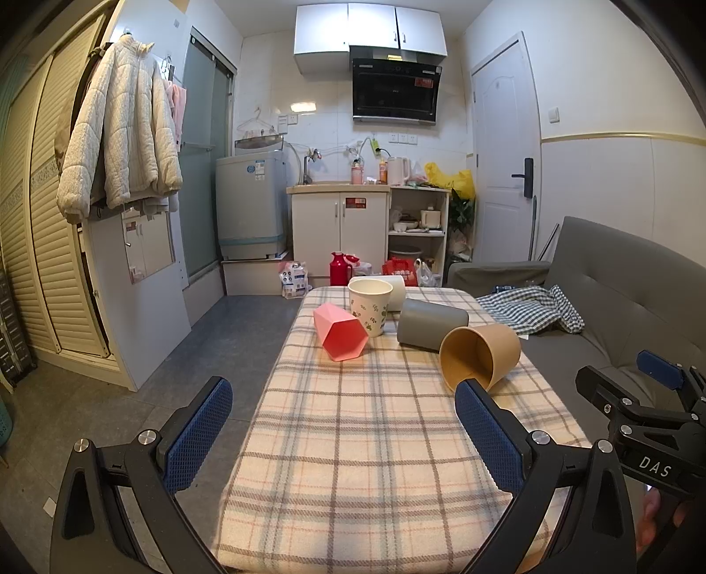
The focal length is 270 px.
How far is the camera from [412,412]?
0.934ft

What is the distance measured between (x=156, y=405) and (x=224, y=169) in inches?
62.68

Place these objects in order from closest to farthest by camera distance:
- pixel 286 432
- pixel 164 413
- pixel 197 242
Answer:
1. pixel 286 432
2. pixel 164 413
3. pixel 197 242

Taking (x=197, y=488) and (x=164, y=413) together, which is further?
(x=164, y=413)

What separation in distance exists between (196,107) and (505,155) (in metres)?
2.144

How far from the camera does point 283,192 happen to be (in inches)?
77.23

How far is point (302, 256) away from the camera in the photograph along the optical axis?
2.021 meters

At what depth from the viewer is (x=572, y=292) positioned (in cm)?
84.5

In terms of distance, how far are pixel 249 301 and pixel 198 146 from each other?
46.96 inches

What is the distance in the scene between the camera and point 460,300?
582mm

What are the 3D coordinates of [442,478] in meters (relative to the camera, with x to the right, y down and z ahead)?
(0.091, 0.162, 0.198)

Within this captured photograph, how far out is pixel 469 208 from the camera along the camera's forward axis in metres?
1.940

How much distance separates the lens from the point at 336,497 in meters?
0.188

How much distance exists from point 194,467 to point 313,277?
2032 mm

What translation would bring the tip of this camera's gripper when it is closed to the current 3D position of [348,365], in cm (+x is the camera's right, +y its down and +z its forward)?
(0.8, 5.4, 24.0)

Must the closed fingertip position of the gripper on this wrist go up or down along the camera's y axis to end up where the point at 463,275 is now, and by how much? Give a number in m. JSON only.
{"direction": "up", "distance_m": 0.151}

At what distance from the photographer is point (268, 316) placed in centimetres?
169.8

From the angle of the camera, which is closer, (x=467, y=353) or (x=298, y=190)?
(x=467, y=353)

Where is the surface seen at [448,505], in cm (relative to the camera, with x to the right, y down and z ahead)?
(9.0, 17.3, 17.1)

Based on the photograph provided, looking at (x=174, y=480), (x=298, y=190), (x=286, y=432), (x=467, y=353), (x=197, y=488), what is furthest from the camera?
(x=298, y=190)

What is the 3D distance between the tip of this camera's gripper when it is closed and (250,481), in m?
0.166

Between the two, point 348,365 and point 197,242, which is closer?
point 348,365

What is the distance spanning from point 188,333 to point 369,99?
7.196 feet

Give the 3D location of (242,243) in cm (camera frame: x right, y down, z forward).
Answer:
(-74.7, -43.3, 188.9)

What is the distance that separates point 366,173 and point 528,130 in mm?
1377

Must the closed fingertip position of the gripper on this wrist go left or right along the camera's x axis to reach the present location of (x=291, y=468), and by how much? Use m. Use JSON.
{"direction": "left", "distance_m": 0.047}

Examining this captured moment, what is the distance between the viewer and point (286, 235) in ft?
6.717
